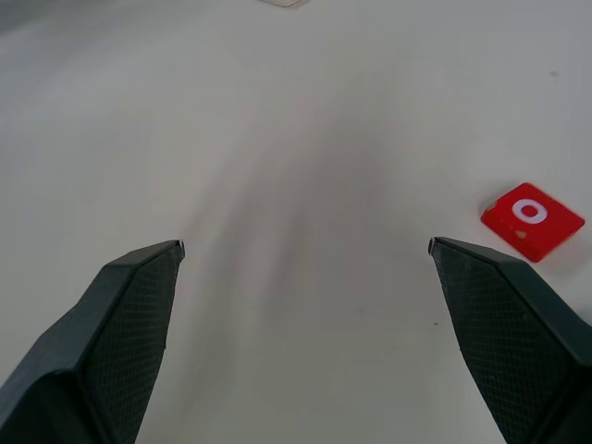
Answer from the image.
Could you tell me how far apart the point at (371, 130) and the point at (532, 178) really are? Roughly is fine.
0.09 metres.
What's the range from the camera to the point at (538, 379)? Roughly is fine.
0.06 metres.
Which sits further from the lens, the point at (371, 130) or the point at (266, 200)?
The point at (371, 130).
